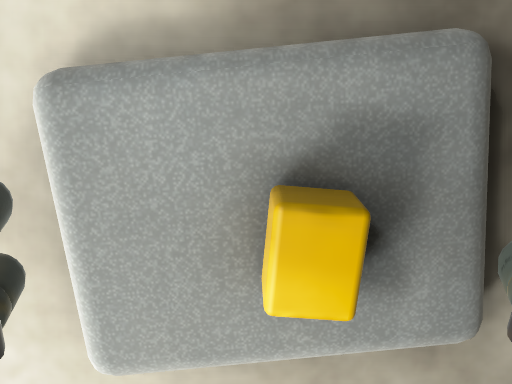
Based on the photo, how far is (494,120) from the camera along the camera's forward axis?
23.4 centimetres

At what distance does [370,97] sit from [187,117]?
8.0cm

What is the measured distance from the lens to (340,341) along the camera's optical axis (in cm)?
23.1

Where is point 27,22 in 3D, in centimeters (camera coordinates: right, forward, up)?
(-10.9, 21.8, 8.0)

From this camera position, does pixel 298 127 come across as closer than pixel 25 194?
Yes

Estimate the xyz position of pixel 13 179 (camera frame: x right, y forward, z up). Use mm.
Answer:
(-125, 237, 6)

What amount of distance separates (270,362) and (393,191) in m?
0.13

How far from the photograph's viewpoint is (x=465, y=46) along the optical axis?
197 millimetres

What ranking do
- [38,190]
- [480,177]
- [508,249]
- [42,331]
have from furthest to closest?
[42,331]
[38,190]
[480,177]
[508,249]

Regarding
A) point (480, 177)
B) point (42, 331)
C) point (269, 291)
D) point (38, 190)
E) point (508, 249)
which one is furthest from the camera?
point (42, 331)

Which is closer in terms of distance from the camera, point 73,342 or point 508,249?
point 508,249

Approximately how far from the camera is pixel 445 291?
0.738 feet

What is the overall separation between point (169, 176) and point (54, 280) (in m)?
0.10

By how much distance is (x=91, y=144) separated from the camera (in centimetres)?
20.3

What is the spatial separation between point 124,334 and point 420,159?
0.17 meters

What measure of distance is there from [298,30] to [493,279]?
17.3 centimetres

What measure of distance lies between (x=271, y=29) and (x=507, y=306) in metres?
0.20

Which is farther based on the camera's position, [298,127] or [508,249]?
[298,127]

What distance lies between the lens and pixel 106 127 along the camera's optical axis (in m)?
0.20

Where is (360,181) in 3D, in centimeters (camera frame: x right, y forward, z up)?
(4.8, 21.0, 0.5)

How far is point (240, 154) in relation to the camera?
0.21 m

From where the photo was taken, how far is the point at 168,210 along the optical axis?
0.21m

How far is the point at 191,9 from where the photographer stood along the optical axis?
21.8 cm
